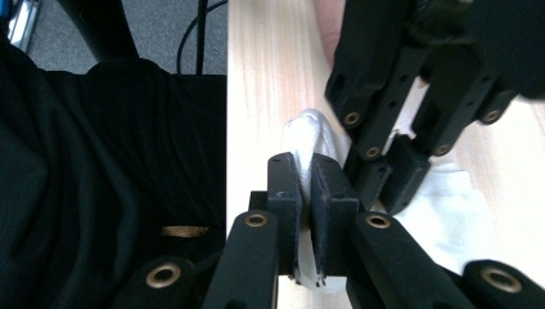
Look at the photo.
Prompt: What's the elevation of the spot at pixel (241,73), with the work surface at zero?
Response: 0.0 cm

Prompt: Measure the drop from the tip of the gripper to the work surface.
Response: 6.1 cm

